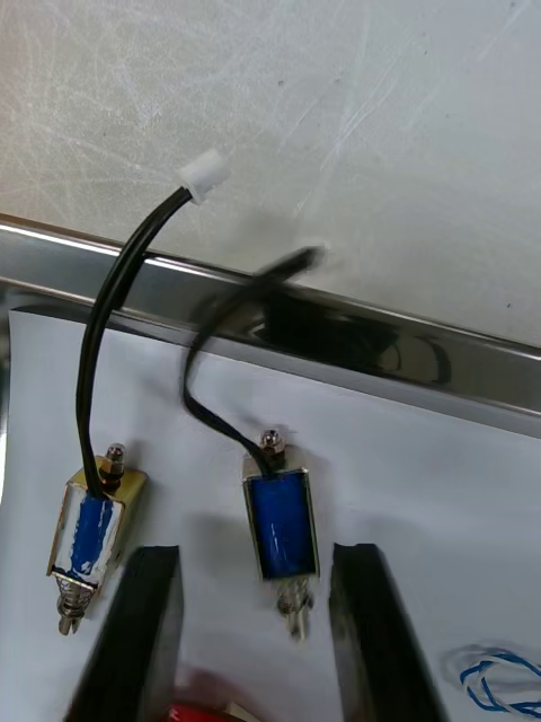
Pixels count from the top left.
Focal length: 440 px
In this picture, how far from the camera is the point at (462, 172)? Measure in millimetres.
Around 99 mm
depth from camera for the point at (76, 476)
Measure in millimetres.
Around 108 mm
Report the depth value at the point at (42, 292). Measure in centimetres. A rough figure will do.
Around 8 cm
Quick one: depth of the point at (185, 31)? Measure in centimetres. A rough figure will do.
Around 9 cm
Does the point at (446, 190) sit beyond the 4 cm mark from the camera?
Yes
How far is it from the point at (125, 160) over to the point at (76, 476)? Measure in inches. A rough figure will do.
Around 3 in
